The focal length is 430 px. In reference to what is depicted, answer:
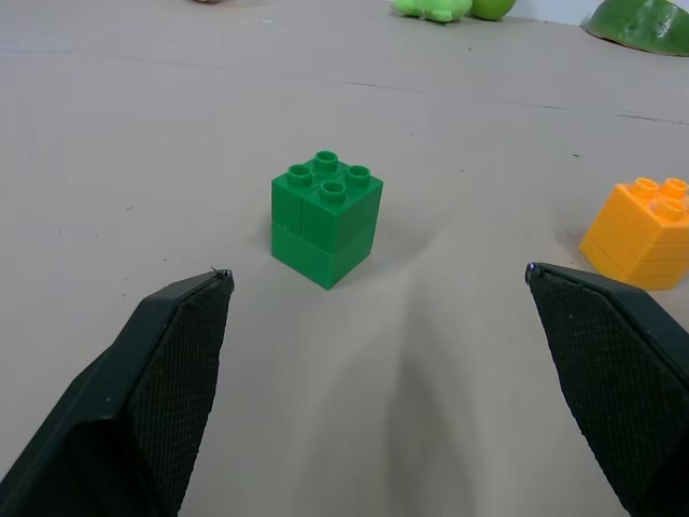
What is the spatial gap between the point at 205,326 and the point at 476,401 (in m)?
0.094

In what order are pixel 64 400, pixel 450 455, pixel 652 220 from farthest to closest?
pixel 652 220
pixel 450 455
pixel 64 400

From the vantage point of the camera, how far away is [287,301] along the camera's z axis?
0.543 ft

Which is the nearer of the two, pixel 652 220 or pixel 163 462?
pixel 163 462

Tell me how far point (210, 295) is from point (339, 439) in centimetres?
6.3

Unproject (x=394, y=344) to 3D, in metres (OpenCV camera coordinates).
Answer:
(0.017, 0.031, 0.153)

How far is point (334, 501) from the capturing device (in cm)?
10.9

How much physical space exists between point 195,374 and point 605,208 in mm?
188

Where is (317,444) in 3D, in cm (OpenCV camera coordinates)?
(-0.9, 5.3, 12.0)

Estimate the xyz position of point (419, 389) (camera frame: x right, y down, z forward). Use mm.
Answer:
(23, 43, 139)

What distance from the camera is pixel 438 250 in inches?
7.81

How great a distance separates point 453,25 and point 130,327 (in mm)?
659

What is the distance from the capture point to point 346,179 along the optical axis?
16.7 cm

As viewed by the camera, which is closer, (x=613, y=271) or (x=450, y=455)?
(x=450, y=455)

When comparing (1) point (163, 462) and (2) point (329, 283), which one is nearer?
(1) point (163, 462)

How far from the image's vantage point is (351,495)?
111 mm

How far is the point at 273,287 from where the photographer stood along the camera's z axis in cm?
17.2

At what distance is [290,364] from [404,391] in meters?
0.038

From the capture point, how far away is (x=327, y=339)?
0.151m

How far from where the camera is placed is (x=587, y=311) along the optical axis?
7.9 cm

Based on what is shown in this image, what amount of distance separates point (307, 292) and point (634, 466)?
0.123 metres

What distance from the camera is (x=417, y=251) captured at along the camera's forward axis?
0.644ft

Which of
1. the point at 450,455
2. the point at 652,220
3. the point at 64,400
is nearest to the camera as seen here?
the point at 64,400
